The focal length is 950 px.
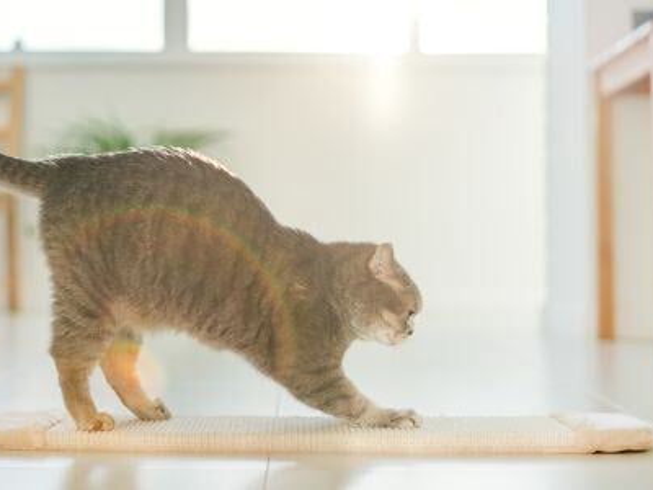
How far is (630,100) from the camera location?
3.46 metres

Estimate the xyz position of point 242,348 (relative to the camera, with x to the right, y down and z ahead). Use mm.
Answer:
(-132, 162, 1478)

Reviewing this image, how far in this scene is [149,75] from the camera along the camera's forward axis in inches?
196

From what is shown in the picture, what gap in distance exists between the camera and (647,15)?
3.46 meters

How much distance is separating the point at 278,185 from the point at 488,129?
3.74 feet

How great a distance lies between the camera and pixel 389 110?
500cm

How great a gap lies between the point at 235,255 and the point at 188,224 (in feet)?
0.29

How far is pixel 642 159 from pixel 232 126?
7.34ft

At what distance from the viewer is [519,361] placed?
266 centimetres

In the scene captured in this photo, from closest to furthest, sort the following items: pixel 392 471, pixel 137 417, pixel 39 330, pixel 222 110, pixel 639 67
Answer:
pixel 392 471, pixel 137 417, pixel 639 67, pixel 39 330, pixel 222 110

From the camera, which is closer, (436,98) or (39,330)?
(39,330)

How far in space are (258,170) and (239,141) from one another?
0.61 feet

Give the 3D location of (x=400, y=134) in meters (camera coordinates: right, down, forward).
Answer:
(0.39, -0.58, 4.99)

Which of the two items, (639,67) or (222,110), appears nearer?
(639,67)

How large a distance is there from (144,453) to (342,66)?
387 centimetres

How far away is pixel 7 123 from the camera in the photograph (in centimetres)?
486

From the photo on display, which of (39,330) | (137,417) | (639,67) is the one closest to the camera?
(137,417)

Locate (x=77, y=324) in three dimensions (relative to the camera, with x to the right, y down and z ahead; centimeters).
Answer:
(-38, 12, 143)

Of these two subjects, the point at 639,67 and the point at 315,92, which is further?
the point at 315,92

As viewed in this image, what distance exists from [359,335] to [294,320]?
114 mm

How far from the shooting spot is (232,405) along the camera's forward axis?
1.83 meters

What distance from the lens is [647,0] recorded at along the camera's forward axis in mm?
3457

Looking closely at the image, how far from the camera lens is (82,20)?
5.04m
